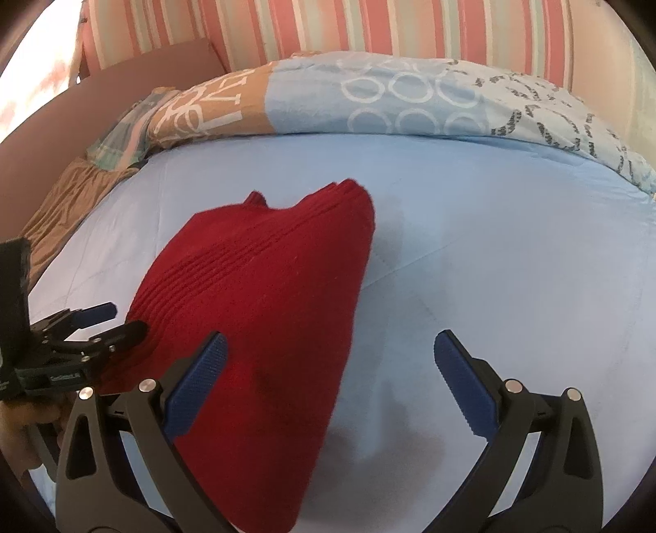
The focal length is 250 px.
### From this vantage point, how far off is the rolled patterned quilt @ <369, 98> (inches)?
17.2 inches

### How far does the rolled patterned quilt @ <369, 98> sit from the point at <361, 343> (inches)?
18.7 inches

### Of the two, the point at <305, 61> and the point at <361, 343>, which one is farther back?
the point at <305, 61>

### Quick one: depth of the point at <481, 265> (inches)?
8.7 inches

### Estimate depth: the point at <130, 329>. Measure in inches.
5.4 inches

